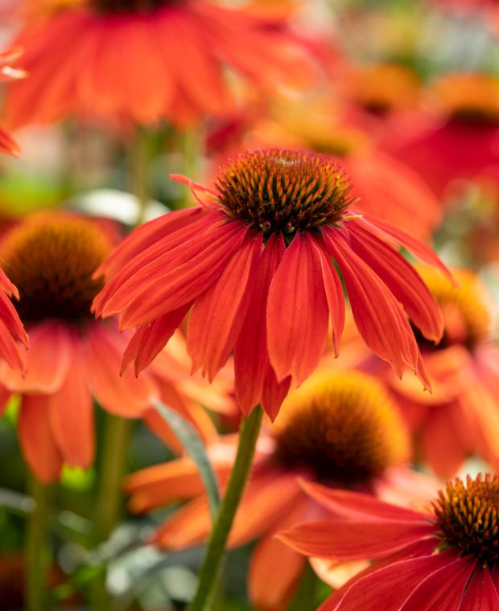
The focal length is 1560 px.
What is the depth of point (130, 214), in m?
0.510
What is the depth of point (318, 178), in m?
0.374
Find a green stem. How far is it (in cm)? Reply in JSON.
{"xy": [111, 474], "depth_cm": 49.0}
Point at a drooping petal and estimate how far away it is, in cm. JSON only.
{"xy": [257, 342], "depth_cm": 33.3}
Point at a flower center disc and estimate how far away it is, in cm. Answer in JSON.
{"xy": [341, 428], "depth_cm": 45.1}
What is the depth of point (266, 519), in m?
0.422
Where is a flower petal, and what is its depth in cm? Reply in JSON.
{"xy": [297, 312], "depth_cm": 32.7}
